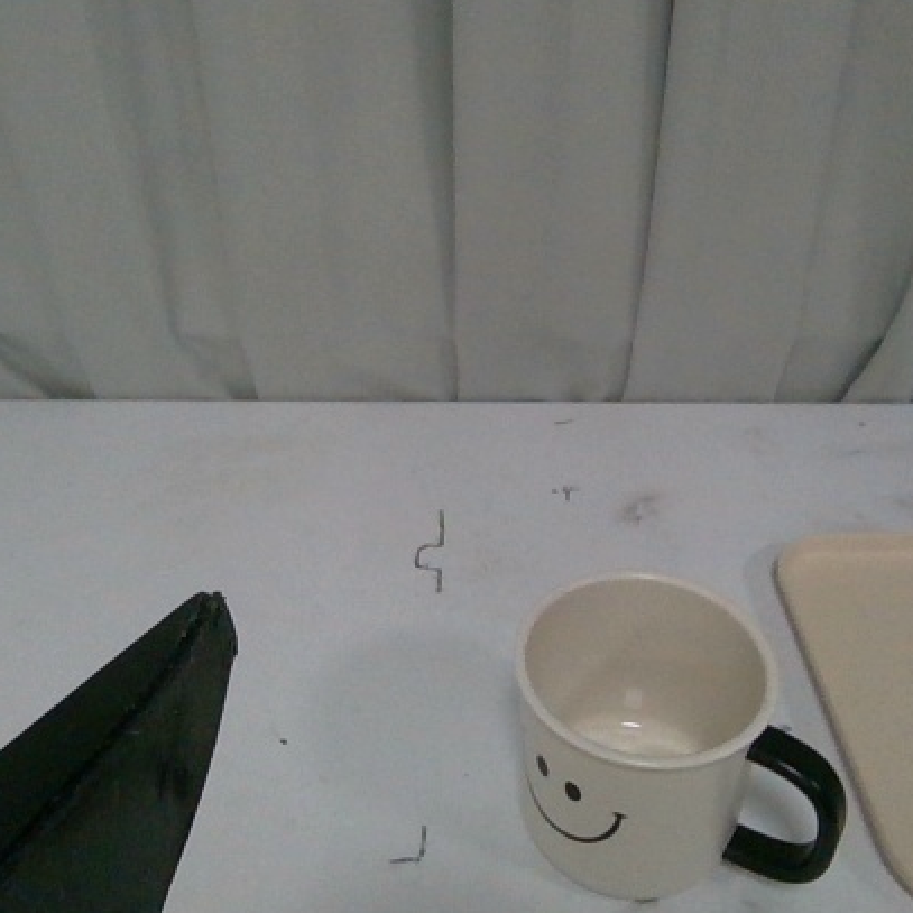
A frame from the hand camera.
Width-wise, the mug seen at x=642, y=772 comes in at 9 centimetres.
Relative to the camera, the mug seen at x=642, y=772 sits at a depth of 29 centimetres.
